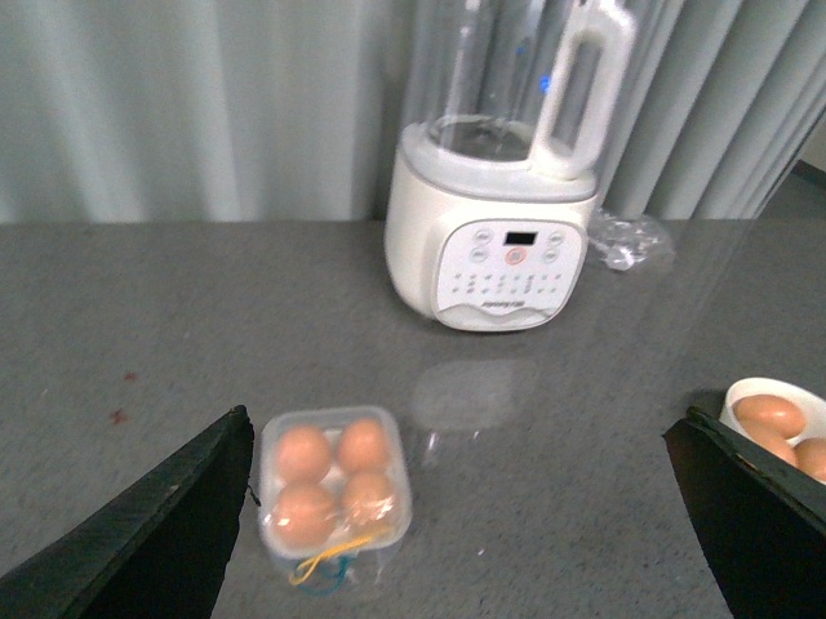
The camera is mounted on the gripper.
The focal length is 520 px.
Looking at the wrist feed, should the fingers be moved up or down to point at the egg @ (302,450)? Down.
Relative to the gripper, is the egg @ (302,450) on the left? Yep.
If the hand keeps moving straight where it points, how far until the fingertips are level with the egg @ (302,450) (centimeters)? About 18.7 cm.
